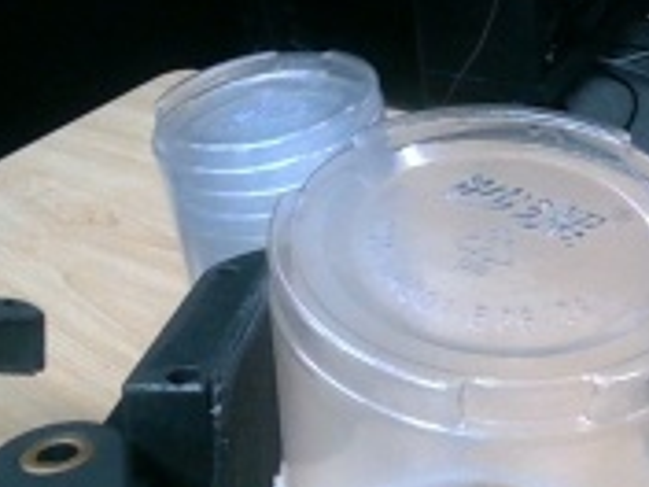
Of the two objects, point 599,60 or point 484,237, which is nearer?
point 484,237

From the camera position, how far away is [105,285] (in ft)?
1.508

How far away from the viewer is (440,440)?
2.91 inches

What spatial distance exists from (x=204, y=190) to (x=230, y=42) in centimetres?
148.5

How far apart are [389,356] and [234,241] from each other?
0.329 feet

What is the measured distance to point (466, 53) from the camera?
5.570 feet

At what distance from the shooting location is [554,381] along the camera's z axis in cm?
7.0

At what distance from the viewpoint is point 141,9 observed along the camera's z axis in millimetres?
1417

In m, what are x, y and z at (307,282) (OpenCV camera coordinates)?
(-0.001, 0.004, 0.082)

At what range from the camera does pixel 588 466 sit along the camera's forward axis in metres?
0.074

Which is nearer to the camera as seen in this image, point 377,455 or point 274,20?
point 377,455

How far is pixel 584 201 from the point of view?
0.294ft

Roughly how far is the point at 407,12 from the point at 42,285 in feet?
4.526

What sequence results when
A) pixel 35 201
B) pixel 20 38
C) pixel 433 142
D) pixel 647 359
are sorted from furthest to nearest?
pixel 20 38 > pixel 35 201 > pixel 433 142 > pixel 647 359

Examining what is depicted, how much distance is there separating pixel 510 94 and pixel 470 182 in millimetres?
1688

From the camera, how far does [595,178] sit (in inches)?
3.63

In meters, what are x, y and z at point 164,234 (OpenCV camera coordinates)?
(-0.095, -0.005, 0.495)

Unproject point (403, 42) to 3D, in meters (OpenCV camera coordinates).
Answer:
(0.176, -0.434, 1.747)

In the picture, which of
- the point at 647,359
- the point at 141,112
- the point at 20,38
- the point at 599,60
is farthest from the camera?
the point at 599,60

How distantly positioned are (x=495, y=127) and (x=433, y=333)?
0.038 metres

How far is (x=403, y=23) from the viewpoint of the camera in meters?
1.725

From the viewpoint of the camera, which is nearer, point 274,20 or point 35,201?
point 35,201

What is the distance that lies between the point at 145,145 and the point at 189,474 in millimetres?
550
